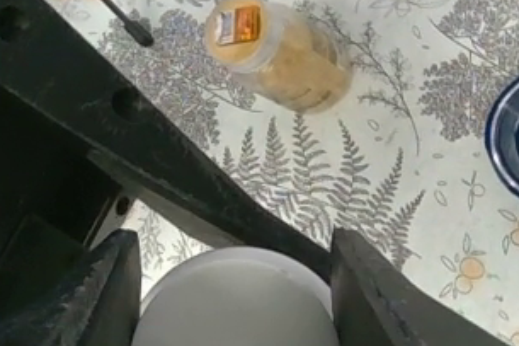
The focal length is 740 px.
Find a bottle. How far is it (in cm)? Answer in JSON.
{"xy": [279, 53], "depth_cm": 38.5}
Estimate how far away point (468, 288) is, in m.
0.389
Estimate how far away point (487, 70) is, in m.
0.405
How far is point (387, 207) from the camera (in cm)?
42.2
